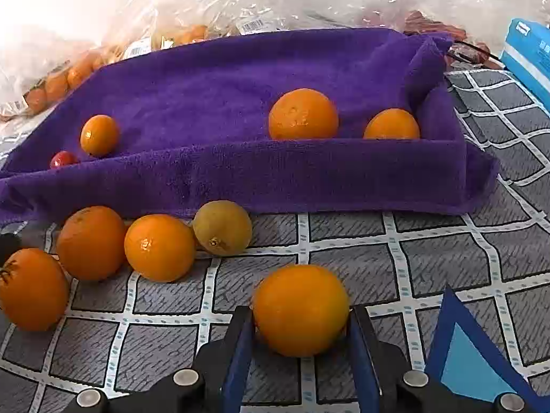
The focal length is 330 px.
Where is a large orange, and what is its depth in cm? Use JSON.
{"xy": [301, 304], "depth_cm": 10.8}
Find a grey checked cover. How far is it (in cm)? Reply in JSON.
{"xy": [543, 271], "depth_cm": 12.3}
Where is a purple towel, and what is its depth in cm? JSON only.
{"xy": [189, 110], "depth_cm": 24.9}
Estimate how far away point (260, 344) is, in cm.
12.4
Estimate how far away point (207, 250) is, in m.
0.147
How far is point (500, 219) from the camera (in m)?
0.151
